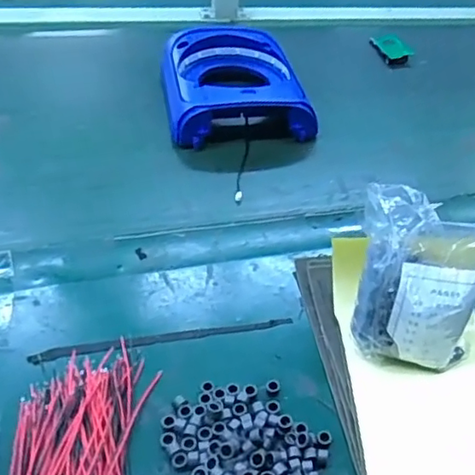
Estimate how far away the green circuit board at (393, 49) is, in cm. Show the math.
Opposite edges: (373, 37), (402, 65)
Real size ≈ 6.7 cm
Size in pixels = √((402 − 373)² + (65 − 37)²) = 40 px
Focal length ≈ 570 px
Depth = focal length × real size ÷ size in pixels = 570 × 6.7 ÷ 40 = 95.5 cm
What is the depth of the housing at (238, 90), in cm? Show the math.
Opposite edges: (167, 113), (315, 113)
Real size ≈ 19.5 cm
Size in pixels = 315 − 167 = 148 px
Depth = focal length × real size ÷ size in pixels = 570 × 19.5 ÷ 148 = 75.1 cm
